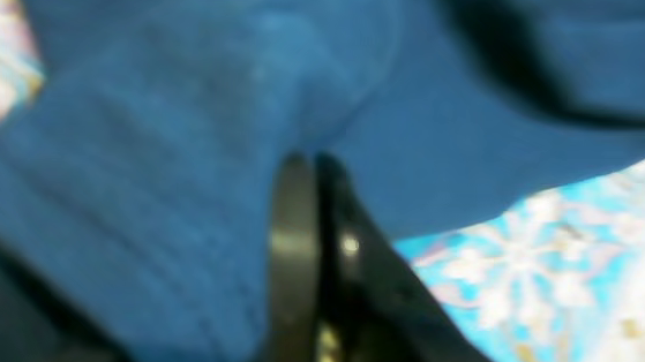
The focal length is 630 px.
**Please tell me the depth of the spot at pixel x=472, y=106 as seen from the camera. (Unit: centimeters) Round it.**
23 cm

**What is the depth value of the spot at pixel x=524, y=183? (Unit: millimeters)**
235 mm

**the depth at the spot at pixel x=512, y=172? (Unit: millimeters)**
233 mm

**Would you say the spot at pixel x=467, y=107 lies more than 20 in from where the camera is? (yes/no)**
no

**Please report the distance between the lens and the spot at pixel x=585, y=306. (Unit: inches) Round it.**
9 in

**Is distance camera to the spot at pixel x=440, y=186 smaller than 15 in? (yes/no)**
yes

